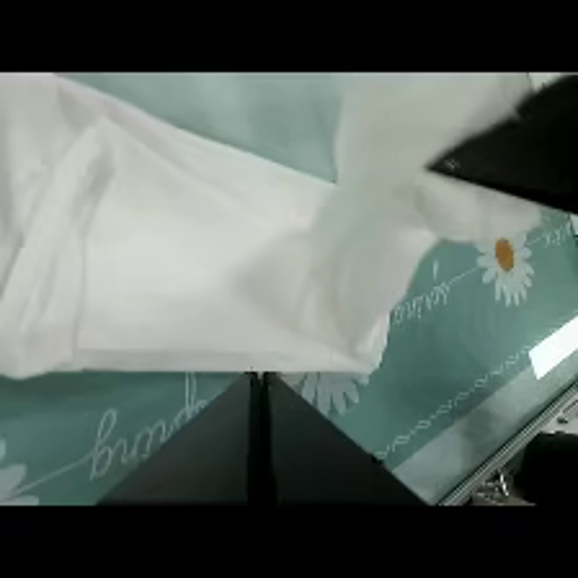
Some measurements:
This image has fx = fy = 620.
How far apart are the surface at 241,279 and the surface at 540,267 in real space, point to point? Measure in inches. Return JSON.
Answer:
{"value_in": 18.0}
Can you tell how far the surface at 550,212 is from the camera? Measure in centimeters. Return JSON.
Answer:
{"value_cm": 79.6}
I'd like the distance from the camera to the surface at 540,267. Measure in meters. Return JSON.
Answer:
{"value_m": 0.761}
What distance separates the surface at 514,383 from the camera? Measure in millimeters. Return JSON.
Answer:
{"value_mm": 689}
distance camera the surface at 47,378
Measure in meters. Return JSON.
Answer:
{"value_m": 0.376}
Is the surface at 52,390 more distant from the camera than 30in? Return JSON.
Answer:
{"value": false}
